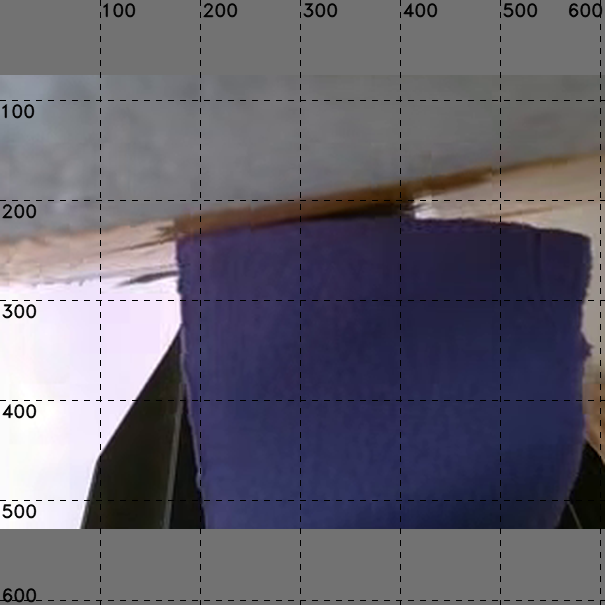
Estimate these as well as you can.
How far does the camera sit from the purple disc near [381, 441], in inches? 2.5 in
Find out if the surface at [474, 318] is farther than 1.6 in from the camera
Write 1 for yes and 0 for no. 1
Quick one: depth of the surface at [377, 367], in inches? 2.4 in
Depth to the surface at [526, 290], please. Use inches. 2.5 in
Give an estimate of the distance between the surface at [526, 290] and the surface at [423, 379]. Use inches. 0.4 in
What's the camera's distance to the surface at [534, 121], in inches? 2.3 in
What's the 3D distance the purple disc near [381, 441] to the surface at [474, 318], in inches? 0.5 in
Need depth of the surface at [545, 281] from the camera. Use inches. 2.5 in
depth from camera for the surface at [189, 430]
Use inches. 2.8 in
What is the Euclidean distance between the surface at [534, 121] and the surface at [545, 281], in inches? 0.5 in
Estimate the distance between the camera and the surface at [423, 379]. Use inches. 2.4 in
